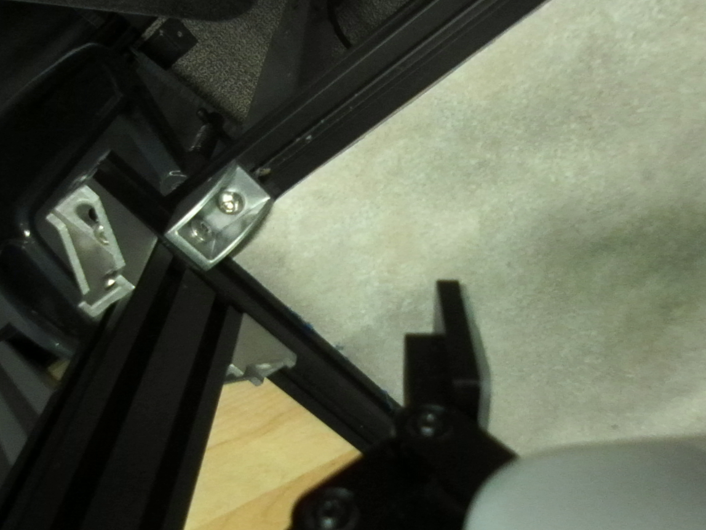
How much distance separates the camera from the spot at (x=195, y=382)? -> 200mm
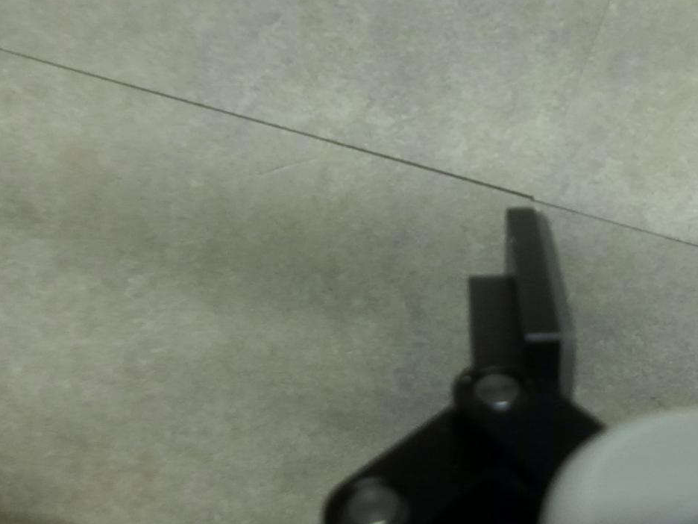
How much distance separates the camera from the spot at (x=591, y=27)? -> 241mm
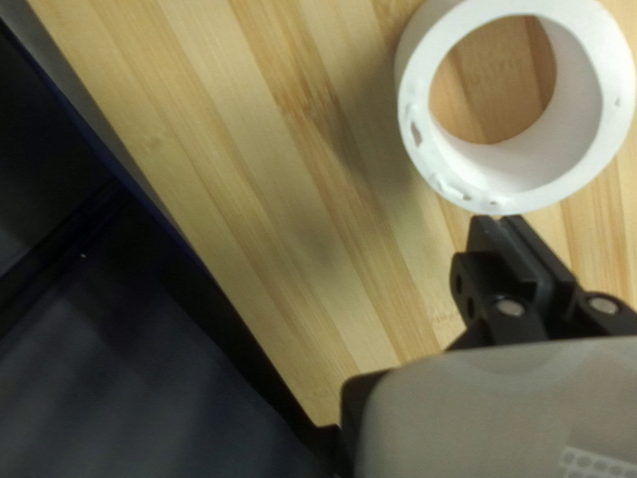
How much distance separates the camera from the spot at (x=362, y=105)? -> 172mm
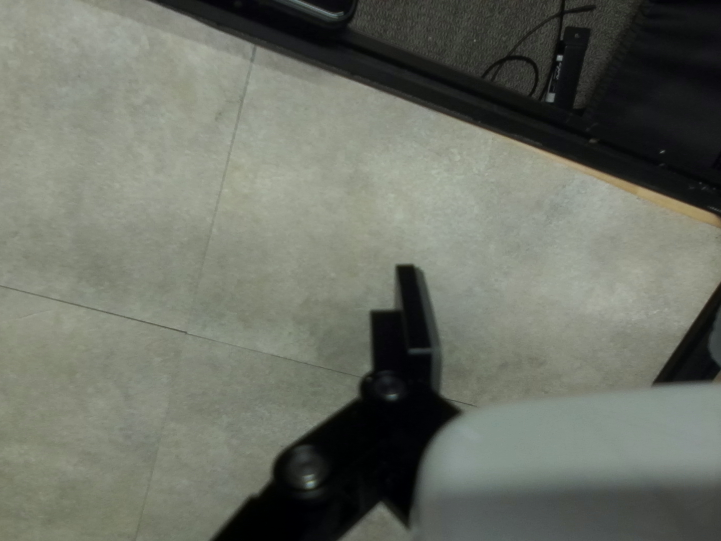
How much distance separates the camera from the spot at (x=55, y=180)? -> 283mm
